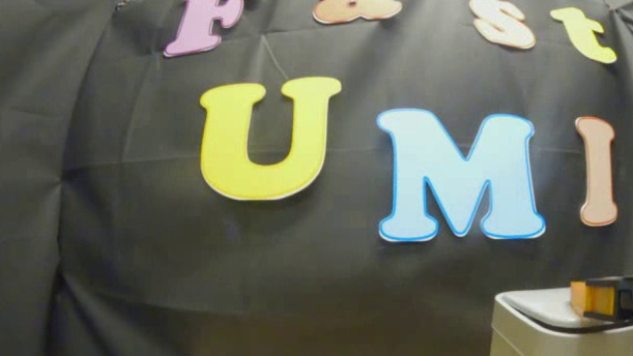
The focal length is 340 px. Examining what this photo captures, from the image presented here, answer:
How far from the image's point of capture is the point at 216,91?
84.0 cm

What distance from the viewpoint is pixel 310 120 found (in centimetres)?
80.1

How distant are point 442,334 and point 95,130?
1164 millimetres

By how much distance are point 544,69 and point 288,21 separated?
2.656ft

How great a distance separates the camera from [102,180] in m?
0.820

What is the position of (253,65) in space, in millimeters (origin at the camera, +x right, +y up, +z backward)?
(-182, 365, -882)

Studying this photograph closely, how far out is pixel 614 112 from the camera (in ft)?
2.506

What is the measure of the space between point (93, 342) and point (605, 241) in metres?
1.549

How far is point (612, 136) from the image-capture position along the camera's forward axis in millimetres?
723

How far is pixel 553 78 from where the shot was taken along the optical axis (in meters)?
0.806

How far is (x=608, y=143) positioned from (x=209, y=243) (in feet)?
3.888

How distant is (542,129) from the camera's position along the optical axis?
751 mm

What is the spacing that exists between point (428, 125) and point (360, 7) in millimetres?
530

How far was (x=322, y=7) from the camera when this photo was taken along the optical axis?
3.087 ft

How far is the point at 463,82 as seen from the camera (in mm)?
821

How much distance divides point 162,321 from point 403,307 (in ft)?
2.011

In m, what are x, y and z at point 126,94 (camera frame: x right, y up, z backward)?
(-0.590, 0.316, -0.887)

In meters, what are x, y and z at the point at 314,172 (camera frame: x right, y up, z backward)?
(-0.005, 0.016, -0.766)
